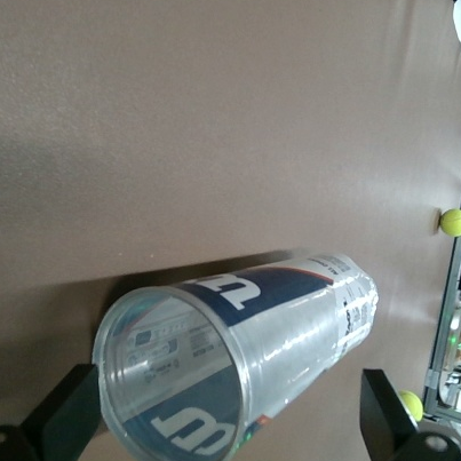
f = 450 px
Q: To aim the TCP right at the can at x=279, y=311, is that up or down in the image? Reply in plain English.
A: Up, in the camera frame.
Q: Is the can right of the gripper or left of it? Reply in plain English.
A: Easy: right.
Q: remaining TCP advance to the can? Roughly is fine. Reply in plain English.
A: About 5 cm.
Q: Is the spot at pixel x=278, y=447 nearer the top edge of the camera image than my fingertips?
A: No.
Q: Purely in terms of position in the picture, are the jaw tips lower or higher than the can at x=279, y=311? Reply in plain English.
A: The jaw tips are lower in the picture.
